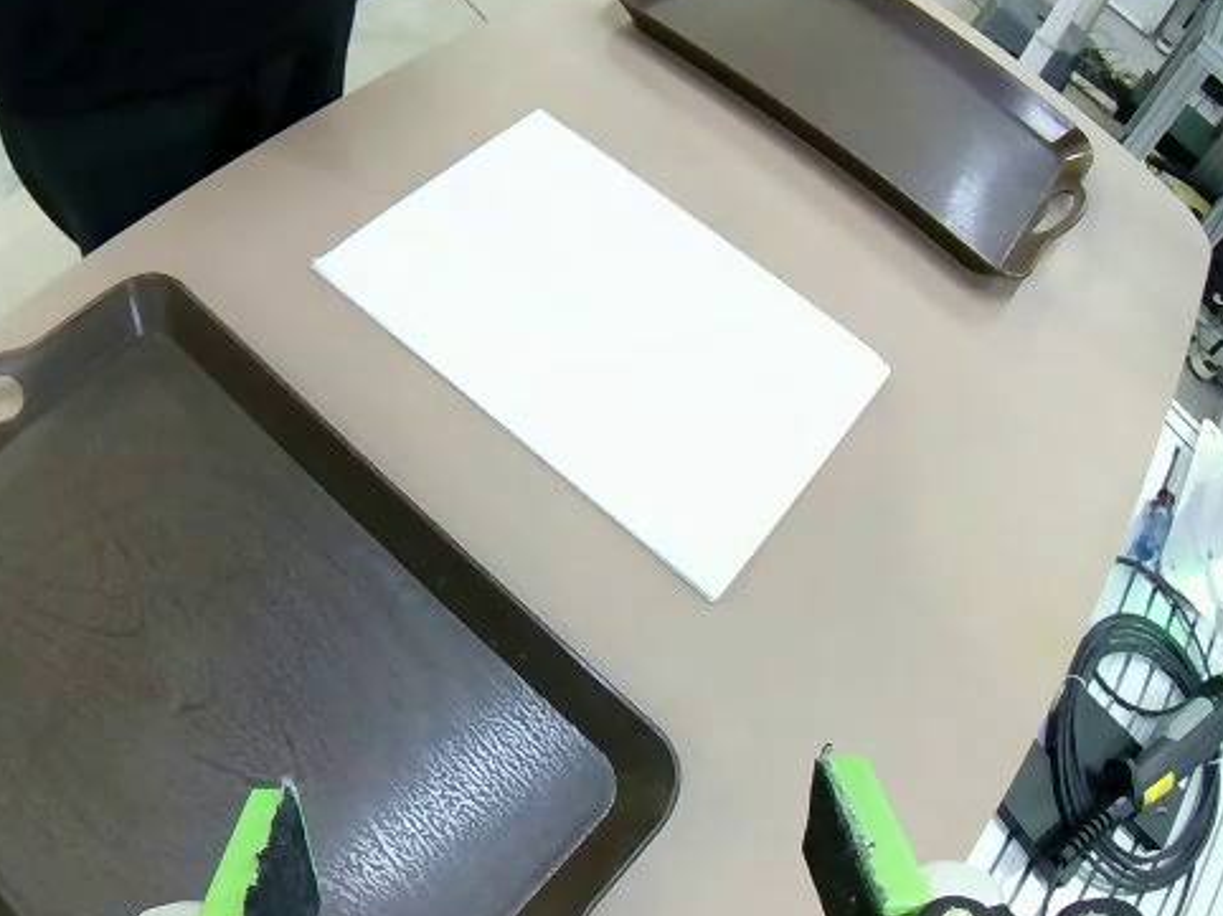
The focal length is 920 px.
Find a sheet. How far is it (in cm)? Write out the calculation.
Position in the image: (602, 346)
Edge pixels: (436, 179), (804, 487)
Size in the image = √((804 − 436)² + (487 − 179)²) = 480 px
True size ≈ 29.5 cm
Distance from the camera = focal length × true size / size in the image = 920 × 29.5 / 480 = 56.5 cm
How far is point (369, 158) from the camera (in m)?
0.56
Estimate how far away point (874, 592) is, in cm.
49.1
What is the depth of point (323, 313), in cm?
49.8
